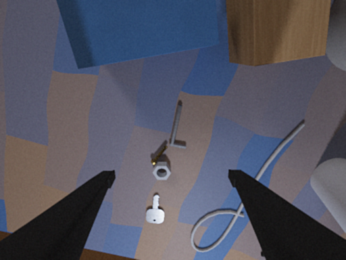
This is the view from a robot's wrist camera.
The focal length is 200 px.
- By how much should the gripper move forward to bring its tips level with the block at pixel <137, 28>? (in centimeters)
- approx. 2.1 cm
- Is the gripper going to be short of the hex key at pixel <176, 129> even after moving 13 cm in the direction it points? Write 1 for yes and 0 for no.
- 0
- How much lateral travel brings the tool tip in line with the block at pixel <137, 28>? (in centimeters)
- 2.5 cm left
